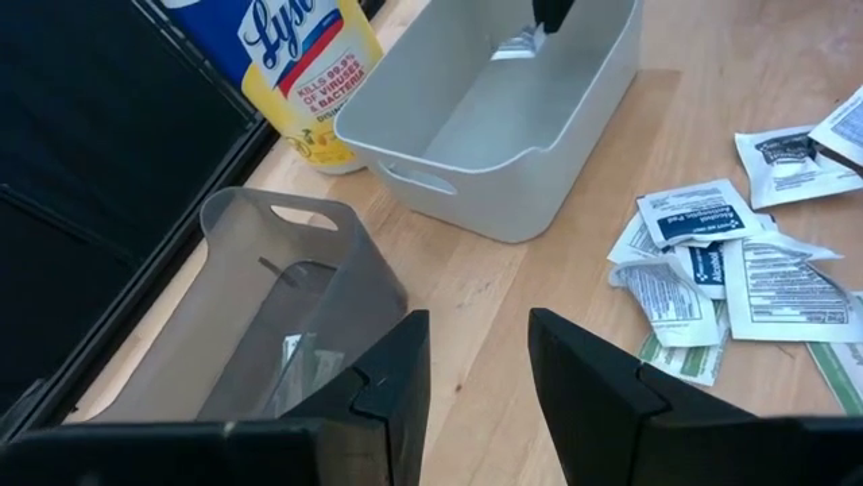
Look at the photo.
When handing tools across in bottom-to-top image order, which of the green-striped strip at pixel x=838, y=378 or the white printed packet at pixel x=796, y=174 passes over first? the green-striped strip
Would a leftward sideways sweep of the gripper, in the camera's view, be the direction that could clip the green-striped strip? no
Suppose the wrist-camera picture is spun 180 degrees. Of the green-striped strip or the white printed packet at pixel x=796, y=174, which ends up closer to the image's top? the green-striped strip
